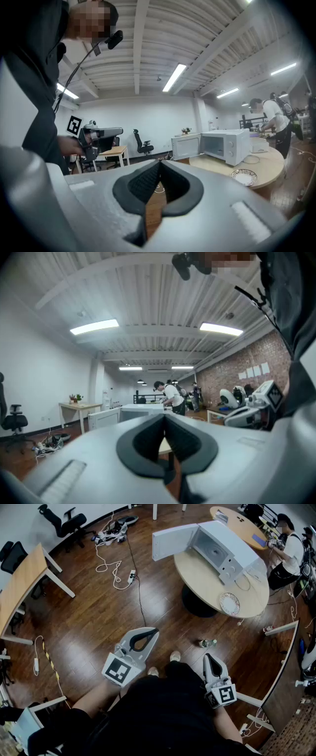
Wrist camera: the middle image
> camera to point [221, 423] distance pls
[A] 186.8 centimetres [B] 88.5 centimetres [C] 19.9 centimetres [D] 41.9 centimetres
A
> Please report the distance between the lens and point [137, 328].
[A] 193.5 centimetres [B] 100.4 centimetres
A
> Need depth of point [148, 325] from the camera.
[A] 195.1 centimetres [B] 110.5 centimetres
A
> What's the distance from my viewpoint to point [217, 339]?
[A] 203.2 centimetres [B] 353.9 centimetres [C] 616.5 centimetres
A
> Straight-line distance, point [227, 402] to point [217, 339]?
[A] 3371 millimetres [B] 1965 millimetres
B
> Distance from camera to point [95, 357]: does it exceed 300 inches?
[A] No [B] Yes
A
